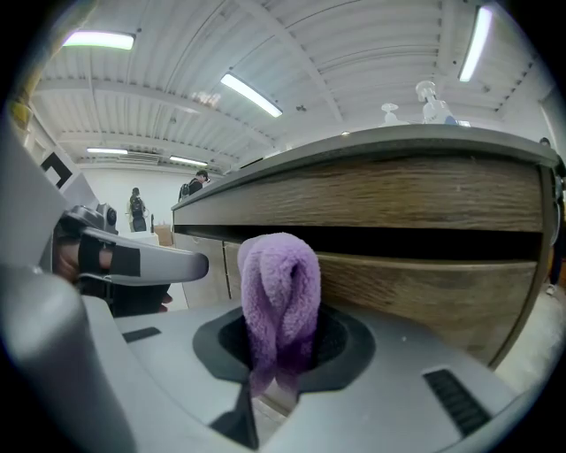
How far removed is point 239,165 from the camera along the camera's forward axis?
4392 millimetres

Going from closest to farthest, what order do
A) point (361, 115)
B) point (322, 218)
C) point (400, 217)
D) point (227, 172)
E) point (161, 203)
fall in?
point (400, 217)
point (322, 218)
point (361, 115)
point (161, 203)
point (227, 172)

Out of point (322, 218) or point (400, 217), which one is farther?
point (322, 218)

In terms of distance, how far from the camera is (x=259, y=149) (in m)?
3.69

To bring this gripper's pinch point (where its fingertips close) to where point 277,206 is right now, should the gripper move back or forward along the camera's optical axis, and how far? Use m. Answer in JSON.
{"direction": "forward", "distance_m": 0.022}

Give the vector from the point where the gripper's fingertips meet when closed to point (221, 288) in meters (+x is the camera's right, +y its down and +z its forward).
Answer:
(-0.115, 0.066, 0.120)

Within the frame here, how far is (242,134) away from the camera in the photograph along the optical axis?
2.84 metres

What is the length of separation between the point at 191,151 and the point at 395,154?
4709mm

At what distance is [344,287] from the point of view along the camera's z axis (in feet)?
0.32

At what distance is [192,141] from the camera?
284.6cm

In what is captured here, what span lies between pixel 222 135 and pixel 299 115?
202.6 centimetres

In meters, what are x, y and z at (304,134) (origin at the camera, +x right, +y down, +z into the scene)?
(0.463, -2.220, 2.861)

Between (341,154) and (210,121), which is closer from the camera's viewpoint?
(341,154)

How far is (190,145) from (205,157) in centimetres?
60.6

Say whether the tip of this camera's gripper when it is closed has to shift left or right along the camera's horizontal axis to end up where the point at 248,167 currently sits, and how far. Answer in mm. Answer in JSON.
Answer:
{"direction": "left", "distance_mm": 35}

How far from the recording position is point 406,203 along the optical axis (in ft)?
0.22

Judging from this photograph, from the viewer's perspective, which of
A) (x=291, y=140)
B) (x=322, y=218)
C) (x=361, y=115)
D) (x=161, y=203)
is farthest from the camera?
(x=161, y=203)

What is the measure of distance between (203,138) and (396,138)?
426.7 centimetres

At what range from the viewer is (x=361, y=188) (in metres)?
0.09

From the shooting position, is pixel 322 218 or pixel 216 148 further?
pixel 216 148

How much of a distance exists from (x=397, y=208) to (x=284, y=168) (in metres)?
0.10

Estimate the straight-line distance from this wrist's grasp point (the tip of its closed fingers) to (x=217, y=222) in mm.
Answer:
149

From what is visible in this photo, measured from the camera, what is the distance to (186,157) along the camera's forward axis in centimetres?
321.5

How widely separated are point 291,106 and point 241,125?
1.19 m

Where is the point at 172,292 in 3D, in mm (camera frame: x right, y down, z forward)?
(-1198, 699, 1071)

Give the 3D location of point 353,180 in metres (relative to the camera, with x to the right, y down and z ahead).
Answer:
(0.049, -0.033, 0.088)

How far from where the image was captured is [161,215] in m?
3.60
